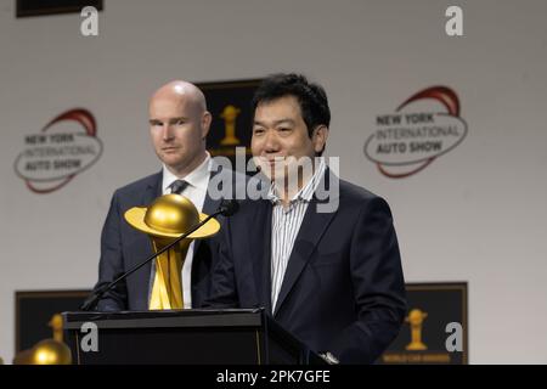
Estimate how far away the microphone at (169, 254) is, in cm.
505.1
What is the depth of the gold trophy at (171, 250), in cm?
550.8
